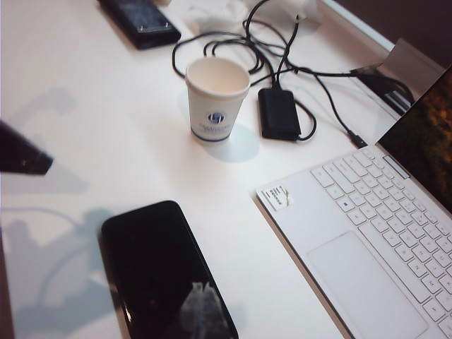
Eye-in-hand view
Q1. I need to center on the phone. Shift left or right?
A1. left

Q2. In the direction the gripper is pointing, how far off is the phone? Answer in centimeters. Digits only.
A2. 14.0

